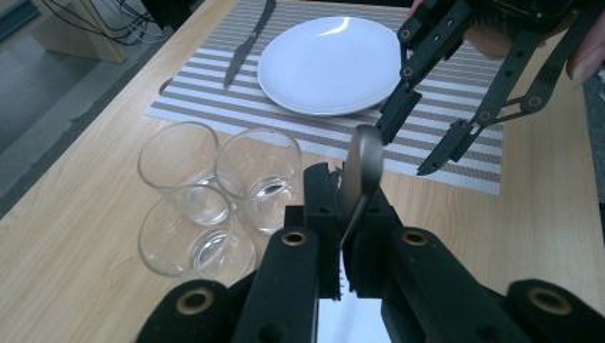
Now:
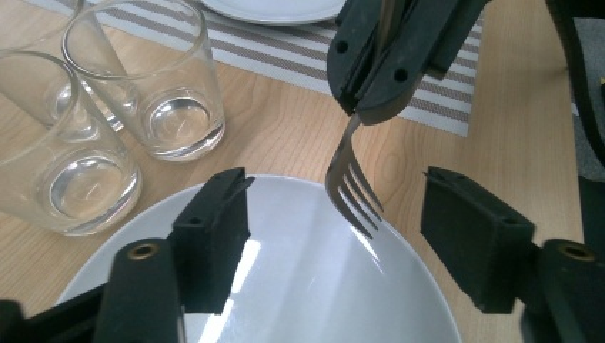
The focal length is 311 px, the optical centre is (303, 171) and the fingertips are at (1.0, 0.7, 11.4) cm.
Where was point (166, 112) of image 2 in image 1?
[262, 196]
